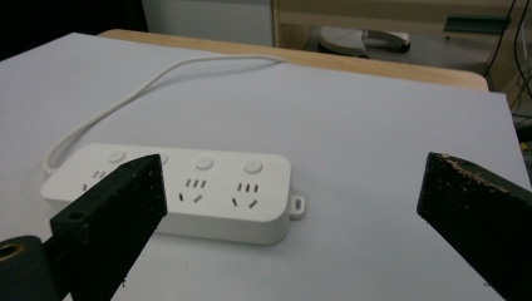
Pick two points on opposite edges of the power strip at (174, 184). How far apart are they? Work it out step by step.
Actual span ≈ 7.2 cm
Edge pixels: (170, 232), (177, 149)
Apparent span = √((177 − 170)² + (232 − 149)²) = 83 px
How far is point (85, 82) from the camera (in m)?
0.427
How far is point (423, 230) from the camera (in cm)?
20.3
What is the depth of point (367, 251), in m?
0.194
